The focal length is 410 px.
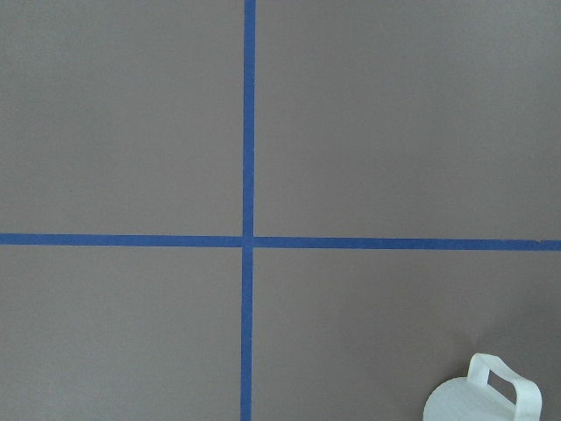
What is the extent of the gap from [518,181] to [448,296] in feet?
0.40

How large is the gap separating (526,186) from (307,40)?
239 mm

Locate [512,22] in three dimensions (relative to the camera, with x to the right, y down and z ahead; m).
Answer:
(0.209, -0.173, 0.367)

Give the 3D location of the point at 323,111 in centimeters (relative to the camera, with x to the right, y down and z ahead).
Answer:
(3.9, -9.1, 36.7)

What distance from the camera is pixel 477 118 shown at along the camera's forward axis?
1.212 feet

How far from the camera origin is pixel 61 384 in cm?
37.1

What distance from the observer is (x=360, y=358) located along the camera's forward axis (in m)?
0.38

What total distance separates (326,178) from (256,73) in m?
0.11

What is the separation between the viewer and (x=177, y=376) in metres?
0.37

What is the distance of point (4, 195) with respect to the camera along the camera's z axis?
36.5cm

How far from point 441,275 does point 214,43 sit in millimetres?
293

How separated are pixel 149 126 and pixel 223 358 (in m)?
0.22

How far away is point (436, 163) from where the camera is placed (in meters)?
0.37

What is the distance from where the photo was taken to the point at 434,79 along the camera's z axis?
0.37 metres

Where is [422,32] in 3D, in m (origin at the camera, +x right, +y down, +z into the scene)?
(0.128, -0.163, 0.366)

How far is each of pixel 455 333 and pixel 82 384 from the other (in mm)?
345

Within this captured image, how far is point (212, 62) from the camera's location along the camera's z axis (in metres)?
0.36

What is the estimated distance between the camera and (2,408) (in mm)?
371
